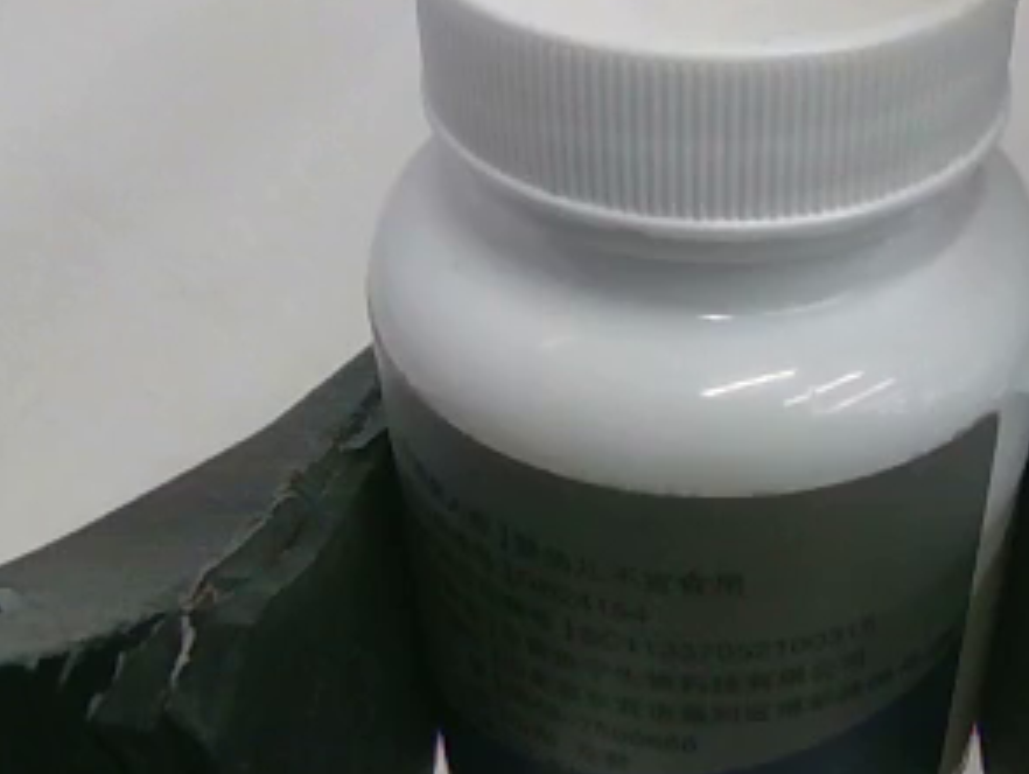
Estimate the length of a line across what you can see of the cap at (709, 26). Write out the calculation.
Actual size ~ 3.5 cm
Edge pixels: (421, 26), (1013, 26)
Size in pixels = 1013 - 421 = 592 px
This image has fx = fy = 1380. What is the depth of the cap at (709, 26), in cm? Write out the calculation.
Distance = focal length * actual size / size in pixels = 1380 * 3.5 / 592 = 8.2 cm
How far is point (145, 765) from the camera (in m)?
0.066
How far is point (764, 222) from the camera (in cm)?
7.7
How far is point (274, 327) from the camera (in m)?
0.370
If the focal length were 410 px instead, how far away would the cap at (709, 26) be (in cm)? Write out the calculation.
Distance = focal length * actual size / size in pixels = 410 * 3.5 / 592 = 2.4 cm
